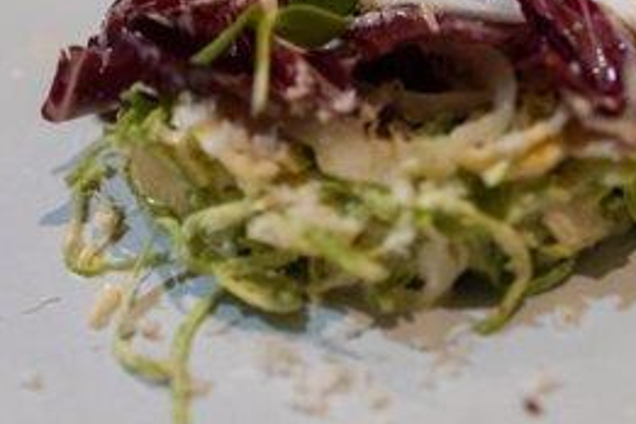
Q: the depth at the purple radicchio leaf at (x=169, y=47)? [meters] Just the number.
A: 0.360
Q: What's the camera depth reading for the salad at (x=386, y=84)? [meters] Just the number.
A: 0.361
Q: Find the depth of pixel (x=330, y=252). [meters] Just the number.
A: 0.341
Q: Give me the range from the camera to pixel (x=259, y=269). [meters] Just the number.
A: 0.352
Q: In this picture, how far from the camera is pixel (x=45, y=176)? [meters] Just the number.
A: 0.387
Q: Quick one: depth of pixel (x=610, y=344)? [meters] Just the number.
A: 0.341
